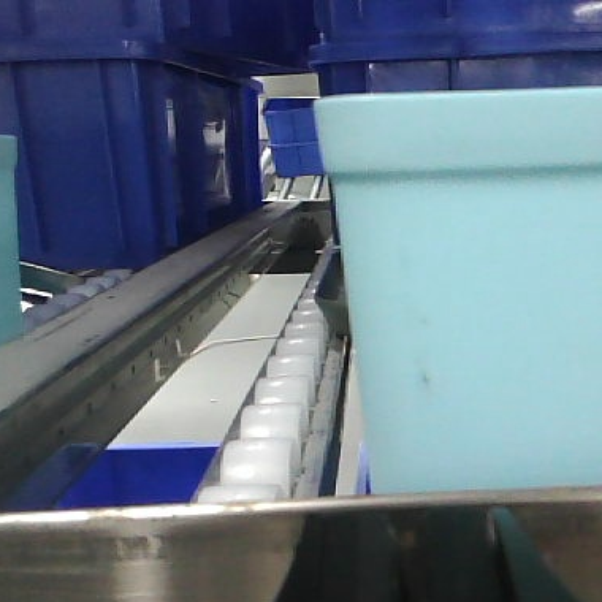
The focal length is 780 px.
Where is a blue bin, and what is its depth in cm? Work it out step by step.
Position in the image: (138, 162)
Edge pixels: (71, 268), (80, 61)
Apparent size = sqrt((80 - 71)**2 + (268 - 61)**2) = 207 px
True size ~ 15.1 cm
Distance from the camera = focal length * true size / apparent size = 780 * 15.1 / 207 = 56.9 cm
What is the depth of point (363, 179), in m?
0.201
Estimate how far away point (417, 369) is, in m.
0.220
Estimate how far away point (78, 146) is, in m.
0.576
